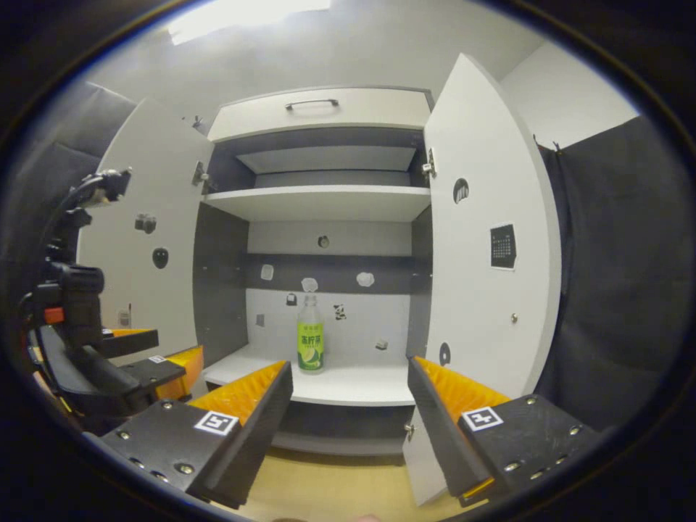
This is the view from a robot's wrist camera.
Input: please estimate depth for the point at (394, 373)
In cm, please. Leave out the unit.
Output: 53.2
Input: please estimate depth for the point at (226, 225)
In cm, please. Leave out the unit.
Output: 54.6
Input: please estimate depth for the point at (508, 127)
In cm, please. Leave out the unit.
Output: 13.6
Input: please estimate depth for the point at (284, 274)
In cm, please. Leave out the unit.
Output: 68.9
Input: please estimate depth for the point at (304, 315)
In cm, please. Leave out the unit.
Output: 52.0
